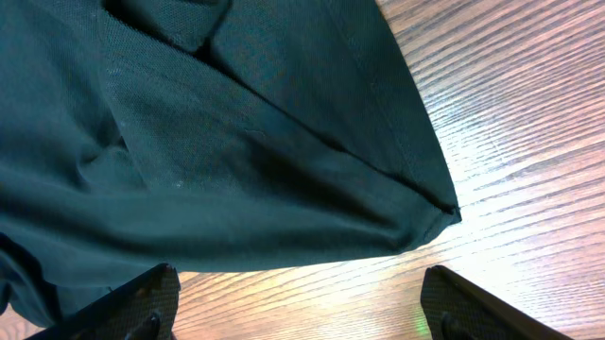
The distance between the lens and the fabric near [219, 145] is 18 centimetres.
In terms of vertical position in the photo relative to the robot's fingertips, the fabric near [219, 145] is further up.
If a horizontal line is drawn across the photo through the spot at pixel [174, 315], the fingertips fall above it.
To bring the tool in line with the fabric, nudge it left.
